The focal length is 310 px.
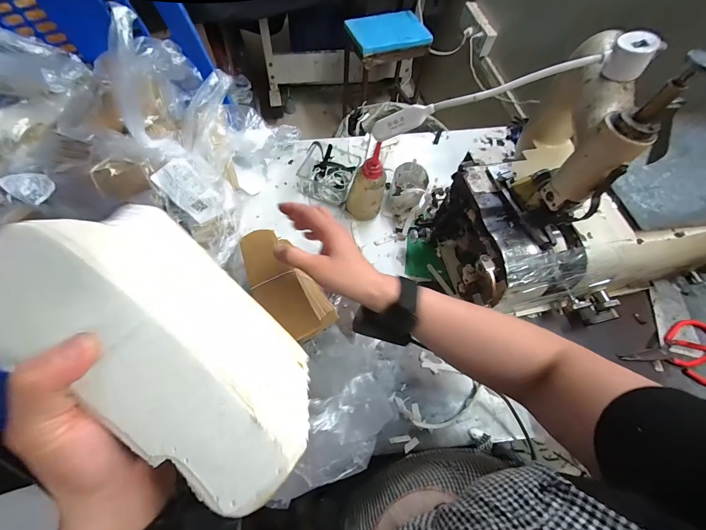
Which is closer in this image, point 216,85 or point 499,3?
point 216,85

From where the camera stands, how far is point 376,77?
1652 mm

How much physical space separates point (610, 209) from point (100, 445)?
625mm

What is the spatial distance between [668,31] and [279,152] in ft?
3.434

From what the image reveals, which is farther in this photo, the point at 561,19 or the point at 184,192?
the point at 561,19

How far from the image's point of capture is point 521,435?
0.442 m

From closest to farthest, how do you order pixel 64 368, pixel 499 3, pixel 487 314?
pixel 64 368, pixel 487 314, pixel 499 3

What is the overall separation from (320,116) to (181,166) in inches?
63.22

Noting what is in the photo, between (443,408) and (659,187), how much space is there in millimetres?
473

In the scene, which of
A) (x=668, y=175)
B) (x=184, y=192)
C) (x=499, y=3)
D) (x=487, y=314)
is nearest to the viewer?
(x=487, y=314)

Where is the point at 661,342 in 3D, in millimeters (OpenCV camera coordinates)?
(516, 129, 519)

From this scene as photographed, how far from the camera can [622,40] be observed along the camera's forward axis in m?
0.340

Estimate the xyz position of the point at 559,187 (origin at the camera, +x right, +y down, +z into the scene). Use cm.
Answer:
(25.1, -9.4, 37.8)

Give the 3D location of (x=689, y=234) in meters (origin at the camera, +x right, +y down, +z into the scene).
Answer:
(0.508, -0.046, 0.468)

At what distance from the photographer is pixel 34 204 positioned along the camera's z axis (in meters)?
0.441

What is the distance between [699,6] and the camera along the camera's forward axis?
0.722 meters

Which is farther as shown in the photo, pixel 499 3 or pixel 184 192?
pixel 499 3

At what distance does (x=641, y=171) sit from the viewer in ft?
1.634

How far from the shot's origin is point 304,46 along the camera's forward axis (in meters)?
1.821

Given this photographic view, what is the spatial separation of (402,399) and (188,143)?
519 millimetres

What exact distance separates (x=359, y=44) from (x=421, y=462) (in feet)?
4.651

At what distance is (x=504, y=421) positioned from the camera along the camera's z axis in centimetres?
46.1

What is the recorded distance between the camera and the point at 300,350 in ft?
0.813
